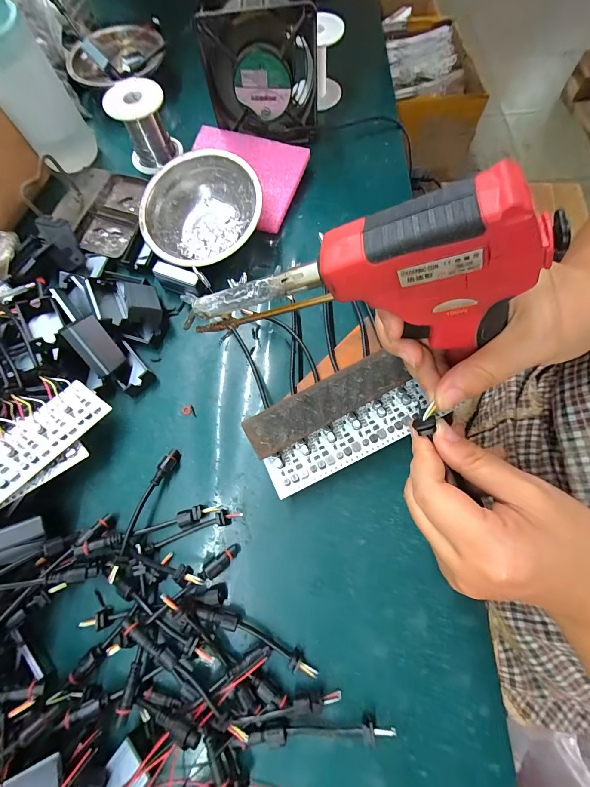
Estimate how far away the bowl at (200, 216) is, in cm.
34.3
